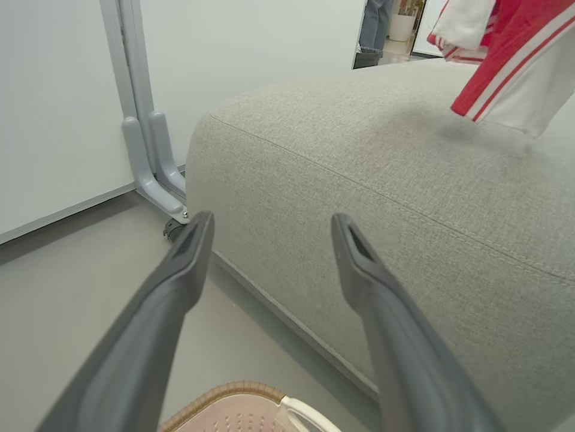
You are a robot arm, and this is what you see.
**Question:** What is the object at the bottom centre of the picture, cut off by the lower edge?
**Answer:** A pinkish-beige basket

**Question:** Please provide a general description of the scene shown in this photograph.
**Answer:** The photograph shows an indoor area with a smooth grey floor, where two dark gripper fingers extend in front of a large piece of furniture upholstered in light grey fabric. White panels on a metal frame with a caster stand behind it. Other items are only partly visible at the edges of the view.

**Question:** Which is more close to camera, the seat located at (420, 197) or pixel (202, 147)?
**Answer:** The seat located at (420, 197)

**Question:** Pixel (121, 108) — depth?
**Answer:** 23.5 inches

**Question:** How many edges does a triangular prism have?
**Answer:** Nine edges

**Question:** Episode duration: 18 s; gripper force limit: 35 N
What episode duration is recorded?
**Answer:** The recorded episode duration is 18 s.

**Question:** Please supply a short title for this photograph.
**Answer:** A robotic gripper faces a grey upholstered piece of furniture indoors.

